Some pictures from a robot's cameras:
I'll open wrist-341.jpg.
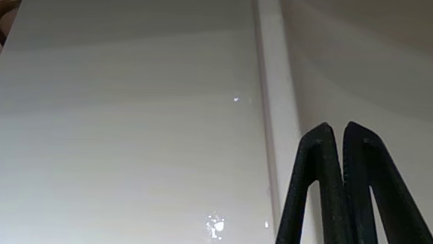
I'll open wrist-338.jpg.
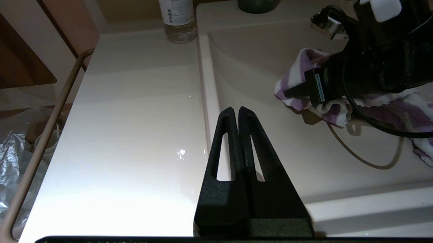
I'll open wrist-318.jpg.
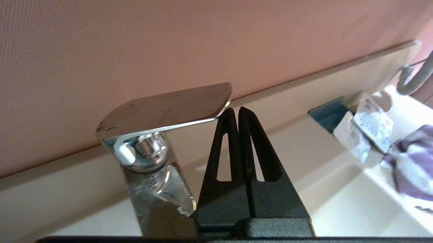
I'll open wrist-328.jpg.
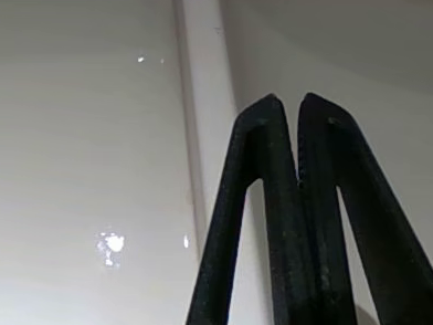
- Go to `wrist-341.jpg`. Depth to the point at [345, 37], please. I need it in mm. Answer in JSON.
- {"estimate_mm": 431}
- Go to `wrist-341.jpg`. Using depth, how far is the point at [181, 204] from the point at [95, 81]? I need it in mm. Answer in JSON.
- {"estimate_mm": 147}
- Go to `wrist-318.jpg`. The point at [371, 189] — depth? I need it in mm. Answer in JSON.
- {"estimate_mm": 325}
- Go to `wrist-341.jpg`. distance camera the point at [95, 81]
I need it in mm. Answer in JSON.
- {"estimate_mm": 413}
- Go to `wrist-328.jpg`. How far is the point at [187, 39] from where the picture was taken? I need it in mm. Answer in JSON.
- {"estimate_mm": 291}
